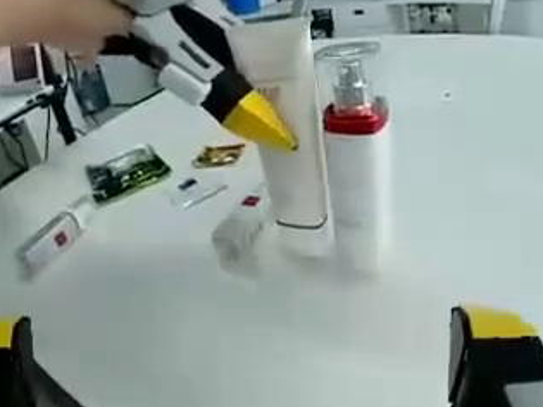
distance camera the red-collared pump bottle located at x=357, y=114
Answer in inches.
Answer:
8.2 in.
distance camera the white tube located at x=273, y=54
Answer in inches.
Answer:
9.1 in.
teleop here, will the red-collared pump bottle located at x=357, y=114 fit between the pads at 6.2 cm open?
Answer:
Yes.
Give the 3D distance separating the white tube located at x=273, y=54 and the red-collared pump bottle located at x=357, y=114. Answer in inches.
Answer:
2.7 in.
